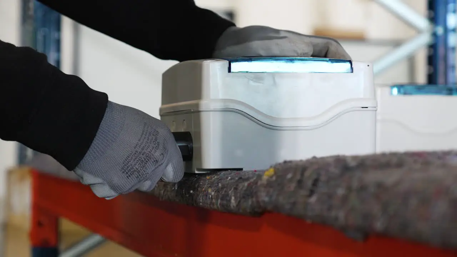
length estimate for the white machine housing at [267, 113]: 260 millimeters
measured depth of the white machine housing at [267, 113]: 949 millimeters
the gray work glove at [276, 45] z-depth: 1004 millimeters
